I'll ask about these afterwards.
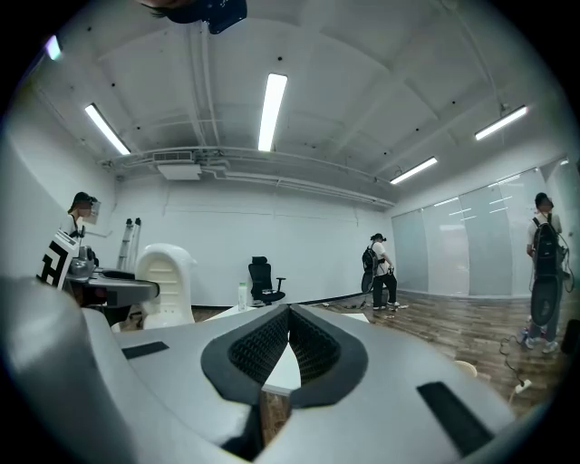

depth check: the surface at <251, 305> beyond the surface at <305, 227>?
Nope.
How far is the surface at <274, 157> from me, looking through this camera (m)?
About 2.73 meters.
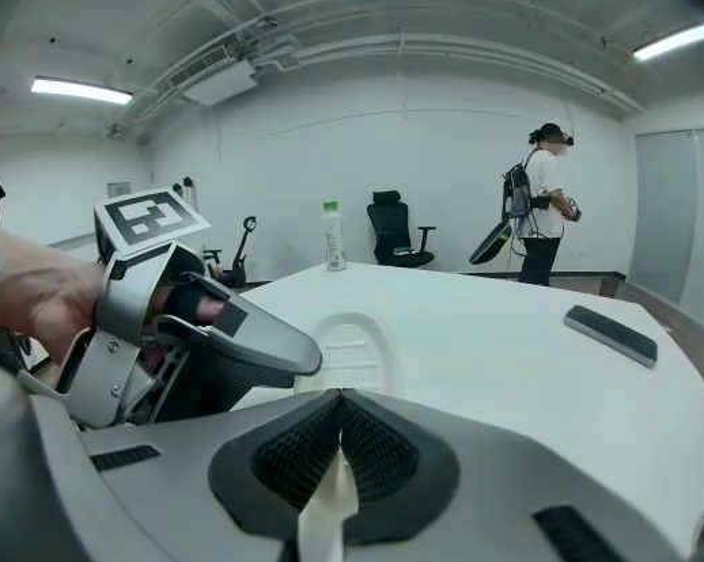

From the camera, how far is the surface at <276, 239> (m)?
About 2.73 meters.
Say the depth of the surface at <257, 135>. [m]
About 2.27 meters.
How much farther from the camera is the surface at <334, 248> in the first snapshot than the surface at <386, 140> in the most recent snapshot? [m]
1.31 meters.
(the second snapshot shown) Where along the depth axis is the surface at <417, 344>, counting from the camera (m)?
About 0.27 meters.
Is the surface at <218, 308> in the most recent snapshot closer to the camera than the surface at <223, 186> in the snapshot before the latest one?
Yep.
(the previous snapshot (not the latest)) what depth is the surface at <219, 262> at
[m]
About 2.63 meters.
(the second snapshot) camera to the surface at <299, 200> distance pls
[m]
About 2.51 meters.
